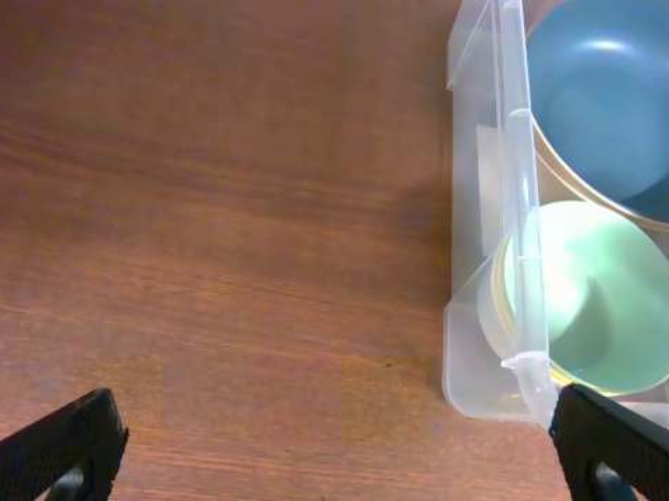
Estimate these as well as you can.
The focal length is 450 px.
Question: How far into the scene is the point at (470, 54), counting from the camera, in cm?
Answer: 35.8cm

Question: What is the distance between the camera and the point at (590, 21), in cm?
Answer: 36.5cm

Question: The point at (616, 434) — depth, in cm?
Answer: 7.4cm

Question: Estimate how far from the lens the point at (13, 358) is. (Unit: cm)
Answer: 26.9cm

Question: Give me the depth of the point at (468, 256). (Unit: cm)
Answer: 33.4cm

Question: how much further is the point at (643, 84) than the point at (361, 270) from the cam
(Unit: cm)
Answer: 6.1cm

